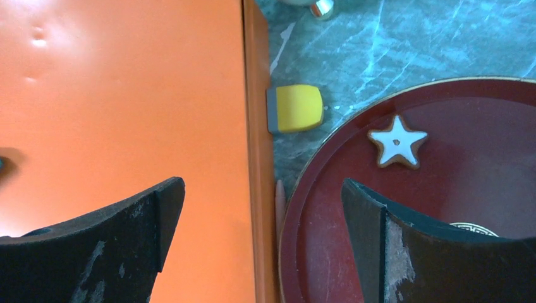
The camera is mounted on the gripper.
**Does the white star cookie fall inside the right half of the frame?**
yes

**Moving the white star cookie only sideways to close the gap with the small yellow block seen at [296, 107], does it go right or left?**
left

